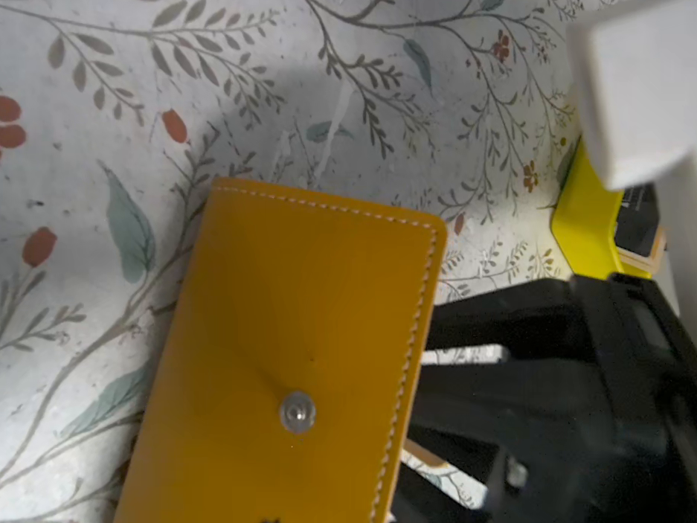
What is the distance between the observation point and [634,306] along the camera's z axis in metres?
0.141

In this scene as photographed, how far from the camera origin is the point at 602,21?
88mm

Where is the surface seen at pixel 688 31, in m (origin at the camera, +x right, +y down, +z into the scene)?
(0.056, -0.035, 0.085)

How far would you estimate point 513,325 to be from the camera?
0.467 ft

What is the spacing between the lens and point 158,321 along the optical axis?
149 mm

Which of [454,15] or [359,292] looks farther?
[454,15]

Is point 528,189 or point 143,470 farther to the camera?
point 528,189

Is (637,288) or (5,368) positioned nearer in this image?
(5,368)

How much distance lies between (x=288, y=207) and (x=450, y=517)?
0.293 ft

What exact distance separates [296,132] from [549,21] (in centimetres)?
21.2

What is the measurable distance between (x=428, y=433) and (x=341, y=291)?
60 millimetres

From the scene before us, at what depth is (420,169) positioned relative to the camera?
0.234 m

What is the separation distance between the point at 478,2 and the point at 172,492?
9.58 inches

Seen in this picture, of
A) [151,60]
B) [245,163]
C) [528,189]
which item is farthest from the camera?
[528,189]

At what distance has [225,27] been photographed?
0.512 ft

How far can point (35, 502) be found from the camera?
0.129 metres

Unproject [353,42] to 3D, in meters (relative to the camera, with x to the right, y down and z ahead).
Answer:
(0.002, -0.080, 0.196)

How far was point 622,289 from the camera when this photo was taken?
149mm

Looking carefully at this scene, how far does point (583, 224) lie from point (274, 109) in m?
0.225

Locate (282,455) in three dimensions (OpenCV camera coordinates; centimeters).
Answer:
(-1.7, 4.5, 12.4)

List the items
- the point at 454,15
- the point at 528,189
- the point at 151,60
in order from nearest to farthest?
the point at 151,60 < the point at 454,15 < the point at 528,189

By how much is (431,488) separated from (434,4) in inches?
7.53

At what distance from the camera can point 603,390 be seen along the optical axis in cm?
10.8
